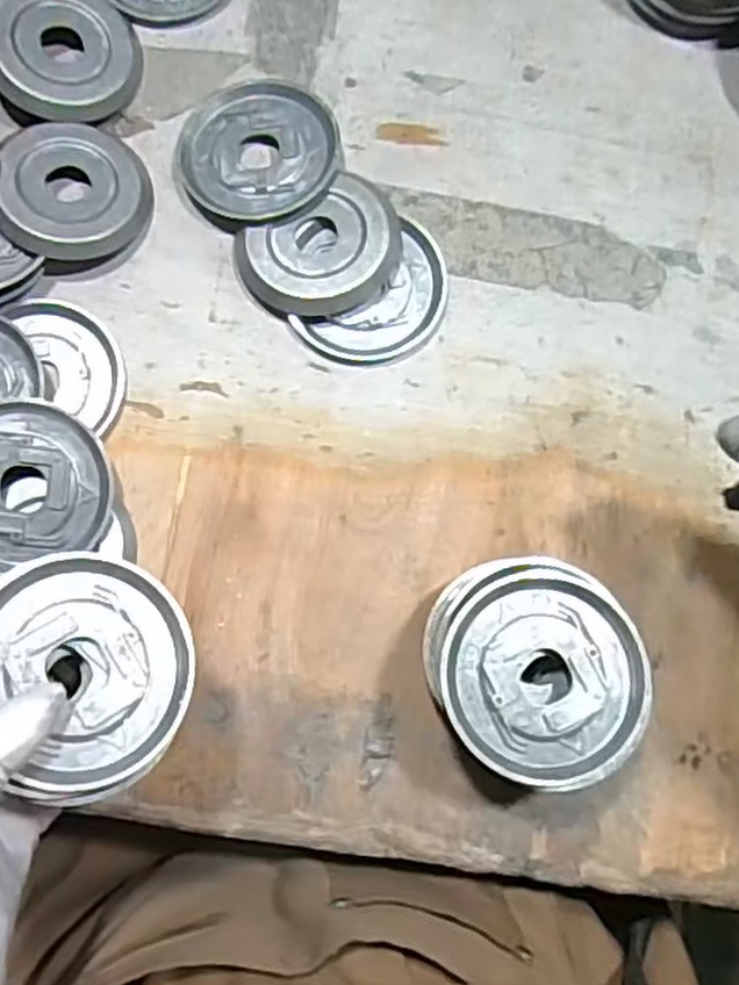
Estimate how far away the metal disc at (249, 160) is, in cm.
44.8
